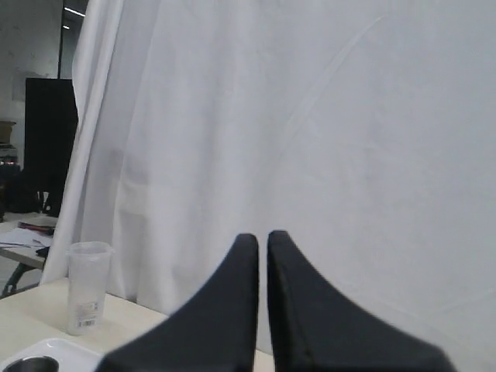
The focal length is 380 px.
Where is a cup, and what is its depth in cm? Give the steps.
Pixel: (88, 256)
Endpoints: (89, 329), (90, 242)
Span in the image = sqrt((90 - 89)^2 + (329 - 242)^2) = 87 px
Physical span ≈ 17.3 cm
Distance from the camera = focal length * physical span / span in the image = 380 * 17.3 / 87 = 75.6 cm
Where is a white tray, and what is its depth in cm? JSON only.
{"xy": [74, 358], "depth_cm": 69.3}
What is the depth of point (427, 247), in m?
0.692
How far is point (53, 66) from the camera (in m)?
4.810
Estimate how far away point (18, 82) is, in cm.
455.1
